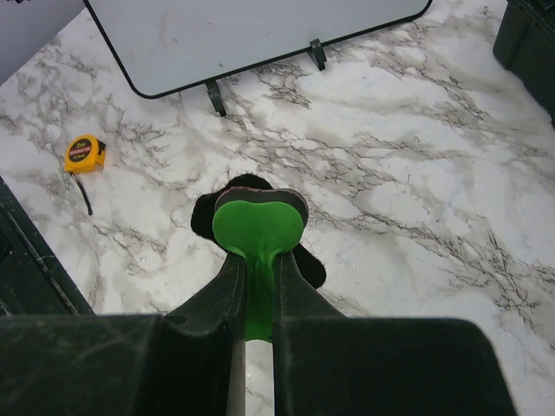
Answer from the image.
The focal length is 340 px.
> How far off is the board at (x=244, y=35) from whoever took this picture (cm)? It may not be in the frame, in which case answer N/A.
Depth: 44.0 cm.
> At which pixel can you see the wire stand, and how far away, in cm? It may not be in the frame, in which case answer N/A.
N/A
